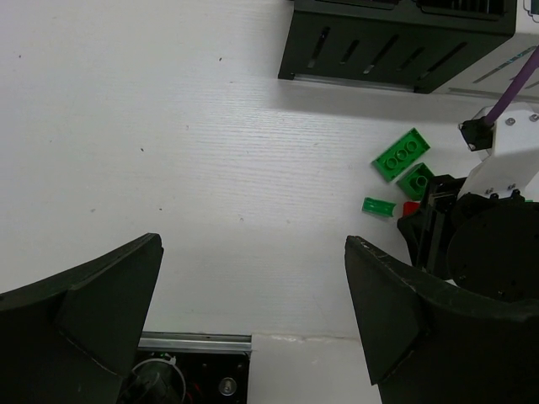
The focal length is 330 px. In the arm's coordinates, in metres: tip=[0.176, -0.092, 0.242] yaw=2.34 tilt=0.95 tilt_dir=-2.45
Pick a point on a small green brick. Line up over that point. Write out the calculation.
Small green brick: pixel (410, 146)
Where the gripper would land: (239, 232)
Gap right in the picture ≈ 0.203 m
Gap up in the picture ≈ 0.102 m
Picture right, in the arm's axes = (cos(yaw), sin(yaw)) = (cos(2.34), sin(2.34)) = (-0.696, 0.718)
Picture up, in the arm's axes = (-sin(yaw), cos(yaw)) = (-0.718, -0.696)
Move = gap right · picture right + gap up · picture up = 0.203 · (-0.696, 0.718) + 0.102 · (-0.718, -0.696) = (-0.215, 0.075) m
New position = tip + move = (0.176, -0.092) + (-0.215, 0.075) = (-0.039, -0.017) m
Length of the move = √((-0.215)² + 0.075²) = 0.228 m
Lined up before the move (within 0.02 m)? 0.228 ≥ 0.02, so no
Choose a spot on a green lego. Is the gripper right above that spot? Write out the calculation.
Green lego: pixel (382, 208)
Where the gripper would land: (239, 232)
Gap right in the picture ≈ 0.166 m
Gap up in the picture ≈ 0.029 m
Picture right, in the arm's axes = (cos(yaw), sin(yaw)) = (cos(2.34), sin(2.34)) = (-0.696, 0.718)
Picture up, in the arm's axes = (-sin(yaw), cos(yaw)) = (-0.718, -0.696)
Move = gap right · picture right + gap up · picture up = 0.166 · (-0.696, 0.718) + 0.029 · (-0.718, -0.696) = (-0.136, 0.099) m
New position = tip + move = (0.176, -0.092) + (-0.136, 0.099) = (0.040, 0.007) m
Length of the move = √((-0.136)² + 0.099²) = 0.168 m
Lined up (within 0.02 m)? 0.168 ≥ 0.02, so no
